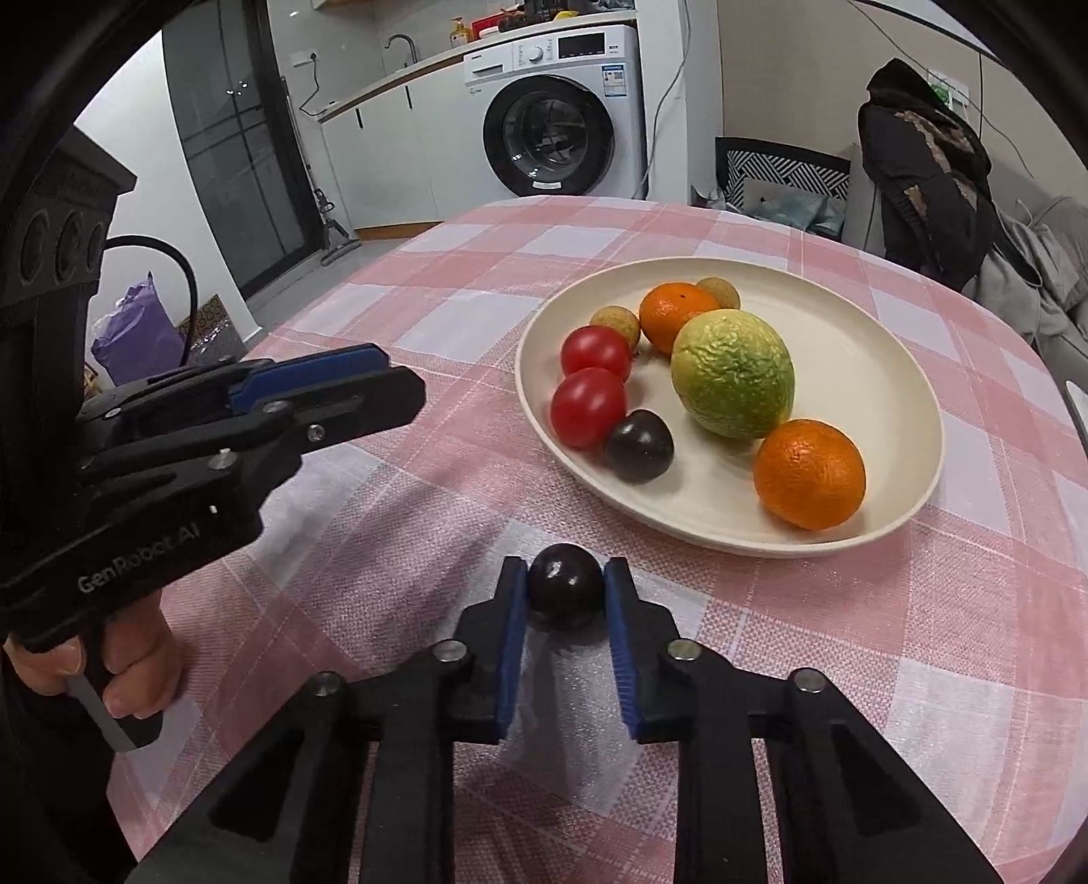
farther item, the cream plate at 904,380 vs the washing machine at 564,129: washing machine
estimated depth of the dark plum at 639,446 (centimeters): 14.9
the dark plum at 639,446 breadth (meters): 0.027
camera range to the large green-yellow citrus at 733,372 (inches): 5.4
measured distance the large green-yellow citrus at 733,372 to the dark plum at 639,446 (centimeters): 4.4
